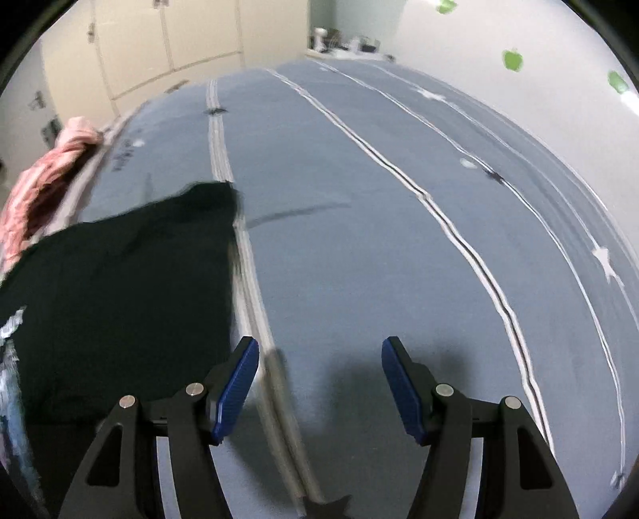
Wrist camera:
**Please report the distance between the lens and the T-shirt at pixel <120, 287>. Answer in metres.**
0.167 metres

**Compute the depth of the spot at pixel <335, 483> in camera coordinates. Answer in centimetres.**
10.7 centimetres

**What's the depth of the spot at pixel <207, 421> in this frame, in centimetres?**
6.3 centimetres

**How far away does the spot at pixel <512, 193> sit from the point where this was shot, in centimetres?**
25.1 centimetres

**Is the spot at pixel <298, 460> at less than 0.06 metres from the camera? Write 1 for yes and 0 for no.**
0

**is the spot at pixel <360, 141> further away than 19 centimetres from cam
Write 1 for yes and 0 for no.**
1

